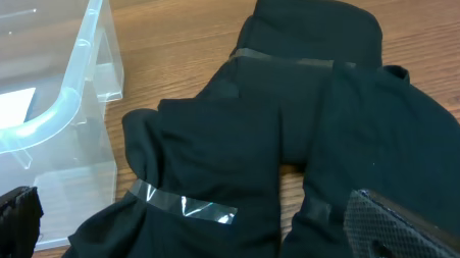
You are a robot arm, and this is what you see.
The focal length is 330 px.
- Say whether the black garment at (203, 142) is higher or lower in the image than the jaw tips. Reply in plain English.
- The black garment at (203, 142) is higher in the image.
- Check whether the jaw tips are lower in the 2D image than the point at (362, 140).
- Yes.
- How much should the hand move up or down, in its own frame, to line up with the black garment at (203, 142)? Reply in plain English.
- The up/down move of the end effector in its own frame that lines it up with the black garment at (203, 142) is 78 millimeters down.
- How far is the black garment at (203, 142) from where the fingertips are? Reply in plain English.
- The Euclidean distance from the gripper fingertips to the black garment at (203, 142) is 166 millimeters.
